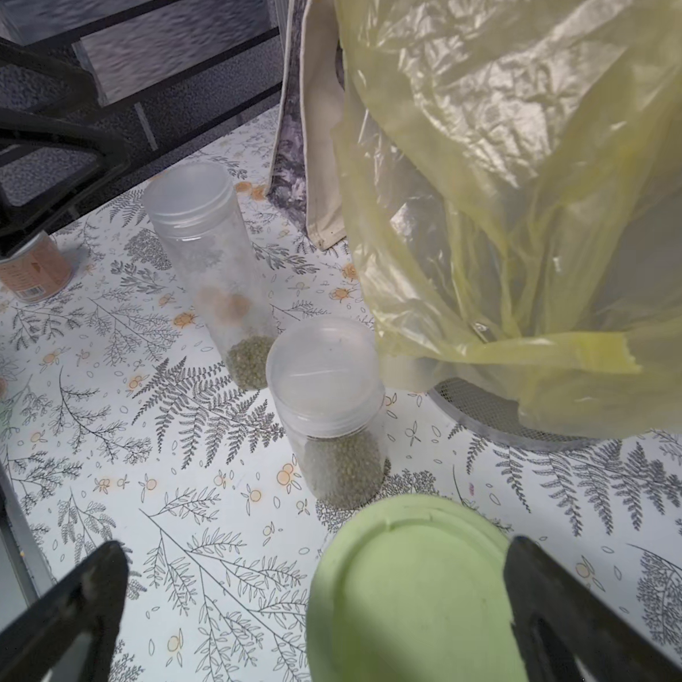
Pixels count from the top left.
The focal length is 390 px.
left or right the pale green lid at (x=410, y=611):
right
